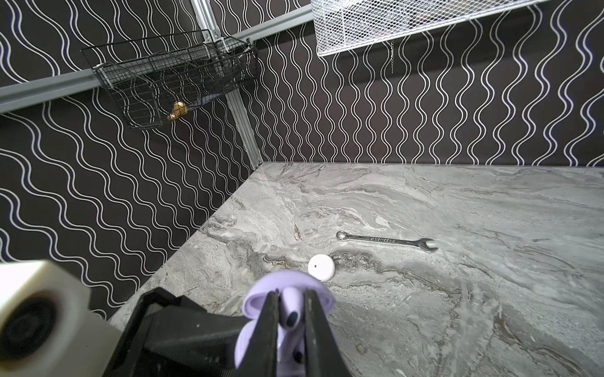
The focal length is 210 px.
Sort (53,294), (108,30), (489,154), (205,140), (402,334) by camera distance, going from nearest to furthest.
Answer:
1. (53,294)
2. (402,334)
3. (108,30)
4. (489,154)
5. (205,140)

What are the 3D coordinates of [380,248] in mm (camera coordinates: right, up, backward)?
(170, -117, -400)

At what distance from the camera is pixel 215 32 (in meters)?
0.662

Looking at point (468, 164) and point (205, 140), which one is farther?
point (205, 140)

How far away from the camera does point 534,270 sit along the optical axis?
0.309 m

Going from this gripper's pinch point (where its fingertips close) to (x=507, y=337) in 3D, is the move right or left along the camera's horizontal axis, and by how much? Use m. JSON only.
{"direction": "right", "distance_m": 0.267}

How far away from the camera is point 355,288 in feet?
1.160

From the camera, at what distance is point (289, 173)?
0.718 meters

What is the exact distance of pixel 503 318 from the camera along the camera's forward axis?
0.274 m

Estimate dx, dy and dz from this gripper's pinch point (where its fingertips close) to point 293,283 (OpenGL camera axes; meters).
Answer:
(0.002, 0.004, -0.009)

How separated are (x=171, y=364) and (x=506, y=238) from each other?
49.1cm

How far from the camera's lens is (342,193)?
1.835 feet

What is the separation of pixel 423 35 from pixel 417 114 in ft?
0.548

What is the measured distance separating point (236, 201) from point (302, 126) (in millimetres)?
322

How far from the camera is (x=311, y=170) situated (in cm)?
69.5

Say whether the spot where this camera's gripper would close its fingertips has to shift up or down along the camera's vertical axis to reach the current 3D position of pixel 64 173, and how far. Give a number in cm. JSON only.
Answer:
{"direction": "up", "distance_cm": 6.7}

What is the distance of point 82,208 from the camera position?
430 millimetres

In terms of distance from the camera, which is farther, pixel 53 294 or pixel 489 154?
pixel 489 154

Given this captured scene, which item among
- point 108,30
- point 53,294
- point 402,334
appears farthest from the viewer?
point 108,30

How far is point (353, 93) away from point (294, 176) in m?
0.289

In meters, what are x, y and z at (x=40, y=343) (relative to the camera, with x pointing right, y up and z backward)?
(-0.091, -0.055, -0.076)

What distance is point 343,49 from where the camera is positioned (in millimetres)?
430

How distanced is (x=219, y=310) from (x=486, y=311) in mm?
409

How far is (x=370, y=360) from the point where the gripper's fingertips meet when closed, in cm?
26.6

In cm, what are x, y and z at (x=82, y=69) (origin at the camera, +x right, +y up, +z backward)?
(-41.5, 21.3, -41.8)

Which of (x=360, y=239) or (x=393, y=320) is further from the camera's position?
(x=360, y=239)

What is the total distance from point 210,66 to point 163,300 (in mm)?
693
